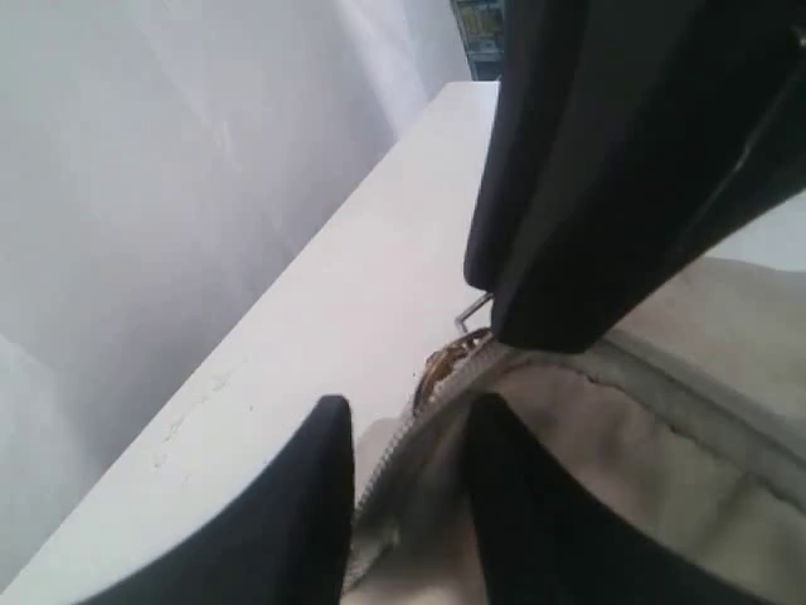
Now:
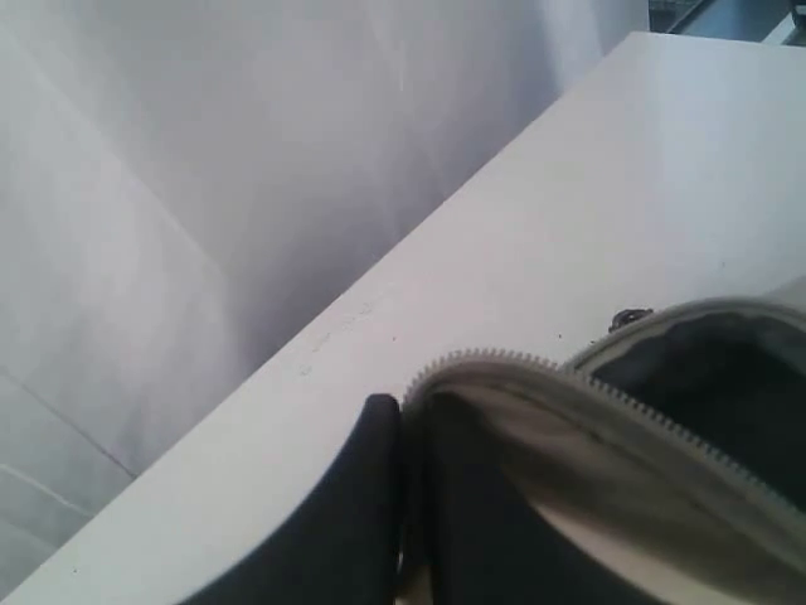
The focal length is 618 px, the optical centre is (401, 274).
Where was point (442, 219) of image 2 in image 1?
[292, 278]
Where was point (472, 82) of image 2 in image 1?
[302, 141]
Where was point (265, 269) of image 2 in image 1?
[100, 359]
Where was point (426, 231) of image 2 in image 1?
[276, 292]
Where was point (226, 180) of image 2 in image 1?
[38, 272]
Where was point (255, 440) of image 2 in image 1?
[106, 551]
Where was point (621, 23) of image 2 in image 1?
[438, 73]
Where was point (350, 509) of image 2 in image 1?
on the gripper
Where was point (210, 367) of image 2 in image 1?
[51, 478]
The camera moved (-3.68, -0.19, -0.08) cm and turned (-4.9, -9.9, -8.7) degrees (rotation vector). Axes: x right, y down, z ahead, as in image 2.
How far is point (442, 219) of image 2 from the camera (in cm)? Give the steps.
In image 1: (292, 278)
Lens distortion: small
Without the rotation = (292, 278) rotated by (4.9, 9.9, 8.7) degrees = (404, 217)
Parallax in x = 404 − 442 = -38 px
Pixels from centre = 404 − 401 = 3 px
Depth = (focal length × move right − pixels from centre × move ahead) / parallax = (618 × (-3.68) − 3 × (-0.08)) / (-38) = (-2274.24 − (-0.24)) / (-38) = -2274 / (-38) = 59.8 cm
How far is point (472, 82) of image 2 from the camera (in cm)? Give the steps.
In image 1: (302, 141)
Lens distortion: small
Without the rotation = (302, 141) rotated by (4.9, 9.9, 8.7) degrees = (434, 81)
Parallax in x = 434 − 472 = -38 px
Pixels from centre = 434 − 401 = 33 px
Depth = (focal length × move right − pixels from centre × move ahead) / parallax = (618 × (-3.68) − 33 × (-0.08)) / (-38) = (-2274.24 − (-2.64)) / (-38) = -2271.6 / (-38) = 59.8 cm
